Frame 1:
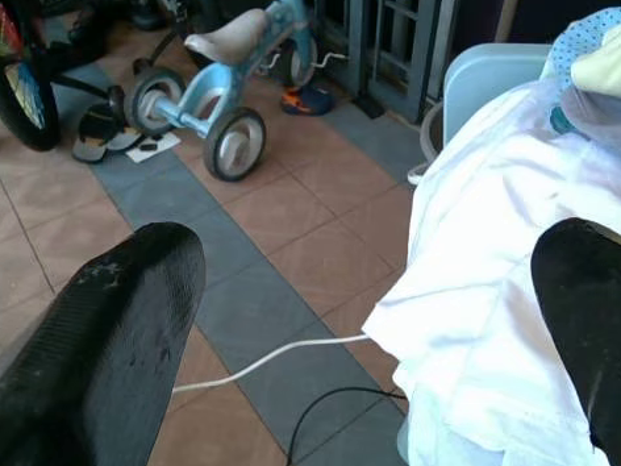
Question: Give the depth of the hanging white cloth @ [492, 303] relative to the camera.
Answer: 263 mm

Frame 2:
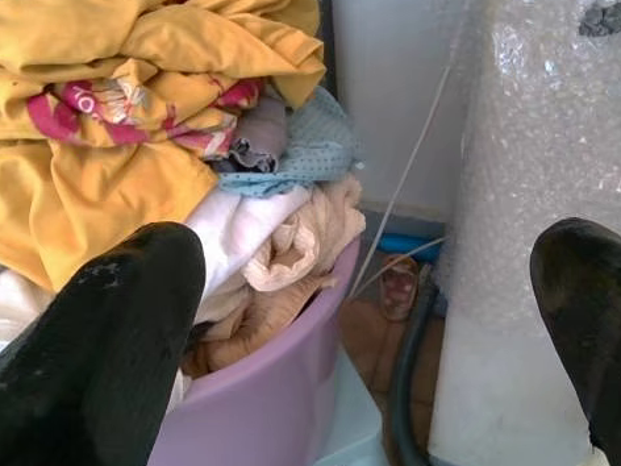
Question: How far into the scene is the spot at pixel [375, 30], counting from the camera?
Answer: 964 mm

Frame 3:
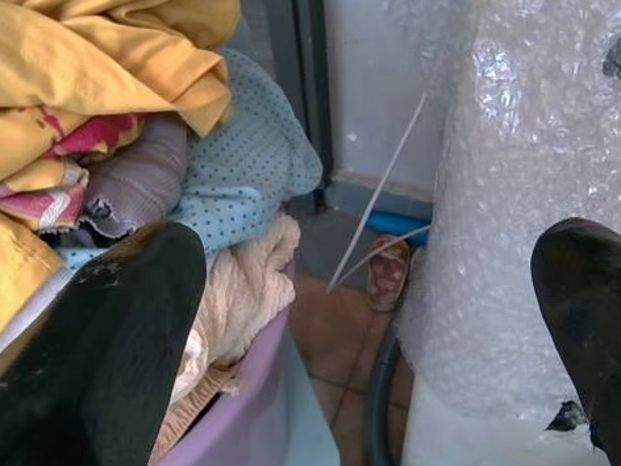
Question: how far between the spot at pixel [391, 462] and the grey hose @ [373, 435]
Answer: 48 mm

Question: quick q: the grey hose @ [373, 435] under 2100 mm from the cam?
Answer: yes

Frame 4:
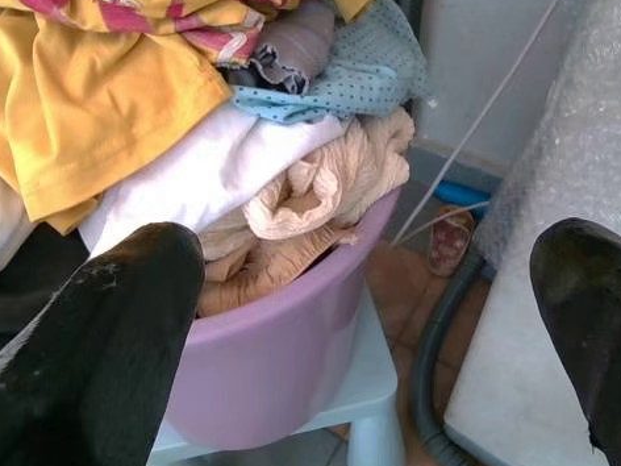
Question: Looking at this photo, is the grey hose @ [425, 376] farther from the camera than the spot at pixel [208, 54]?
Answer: yes

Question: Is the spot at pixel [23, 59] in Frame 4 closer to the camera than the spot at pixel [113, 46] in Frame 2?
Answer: yes

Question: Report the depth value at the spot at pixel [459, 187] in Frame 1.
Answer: 347 mm

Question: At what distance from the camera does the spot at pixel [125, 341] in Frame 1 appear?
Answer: 68 mm

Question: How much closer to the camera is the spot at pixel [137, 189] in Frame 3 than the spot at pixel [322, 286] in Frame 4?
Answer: 45 mm

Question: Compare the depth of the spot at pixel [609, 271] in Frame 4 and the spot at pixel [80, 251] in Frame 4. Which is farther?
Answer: the spot at pixel [80, 251] in Frame 4

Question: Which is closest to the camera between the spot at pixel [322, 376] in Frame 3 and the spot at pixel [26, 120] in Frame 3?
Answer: the spot at pixel [26, 120] in Frame 3

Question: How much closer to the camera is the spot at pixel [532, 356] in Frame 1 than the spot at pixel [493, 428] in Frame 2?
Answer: 449 mm

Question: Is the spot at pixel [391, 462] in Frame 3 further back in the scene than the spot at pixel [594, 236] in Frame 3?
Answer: yes

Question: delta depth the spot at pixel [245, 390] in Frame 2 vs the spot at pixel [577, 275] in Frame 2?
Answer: 280 mm

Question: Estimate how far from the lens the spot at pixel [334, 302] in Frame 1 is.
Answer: 1049 mm

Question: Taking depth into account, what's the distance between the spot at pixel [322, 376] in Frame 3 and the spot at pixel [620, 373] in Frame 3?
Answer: 895 mm

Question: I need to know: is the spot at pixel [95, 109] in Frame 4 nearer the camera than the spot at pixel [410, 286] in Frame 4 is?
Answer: yes

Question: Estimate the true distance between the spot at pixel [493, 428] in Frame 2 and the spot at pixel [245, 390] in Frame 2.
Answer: 453 mm

